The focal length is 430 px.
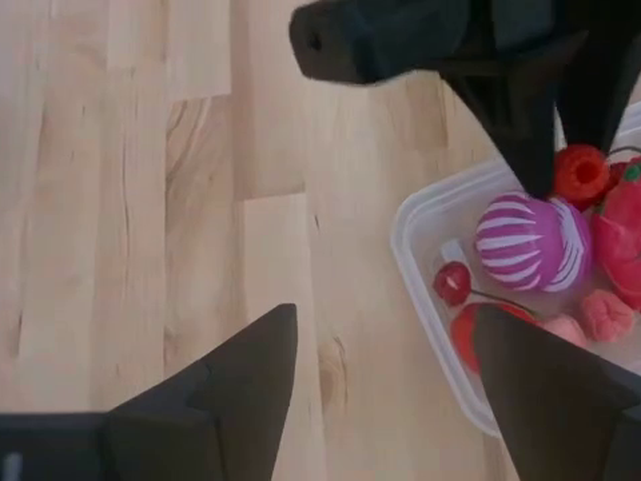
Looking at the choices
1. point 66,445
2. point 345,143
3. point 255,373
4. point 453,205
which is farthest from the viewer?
point 345,143

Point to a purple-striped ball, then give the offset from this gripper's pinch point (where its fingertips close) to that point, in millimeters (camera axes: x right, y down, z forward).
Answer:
(534,243), offset (85, -18, 93)

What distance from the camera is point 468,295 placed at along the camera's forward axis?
0.777 feet

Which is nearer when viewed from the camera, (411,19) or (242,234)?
(411,19)

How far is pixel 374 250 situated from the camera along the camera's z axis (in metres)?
0.26

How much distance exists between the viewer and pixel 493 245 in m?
0.21

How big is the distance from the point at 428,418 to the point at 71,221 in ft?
0.83

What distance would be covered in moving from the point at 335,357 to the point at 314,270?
0.05 metres

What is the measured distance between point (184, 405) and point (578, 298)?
0.23 meters

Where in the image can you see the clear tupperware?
(428, 215)

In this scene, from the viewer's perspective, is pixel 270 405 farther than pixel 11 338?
No

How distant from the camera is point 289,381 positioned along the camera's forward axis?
0.09 metres

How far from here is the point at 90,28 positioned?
1.097 feet

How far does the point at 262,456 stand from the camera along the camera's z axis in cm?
7.8

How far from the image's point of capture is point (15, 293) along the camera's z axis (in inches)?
11.26

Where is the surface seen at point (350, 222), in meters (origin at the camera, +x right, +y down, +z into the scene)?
(0.019, -0.011, 0.266)

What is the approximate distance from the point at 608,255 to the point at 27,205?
35.4cm

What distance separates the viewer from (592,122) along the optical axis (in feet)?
0.55

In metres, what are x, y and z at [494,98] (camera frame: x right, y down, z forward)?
(0.065, -0.053, 0.156)
